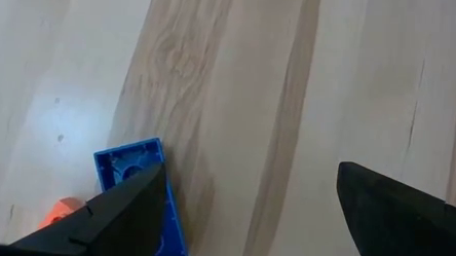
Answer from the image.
how much to nudge the hand left or right for the blue block
5.9 cm left.

Give me the range from the camera to the blue block.
About 16.3 cm.

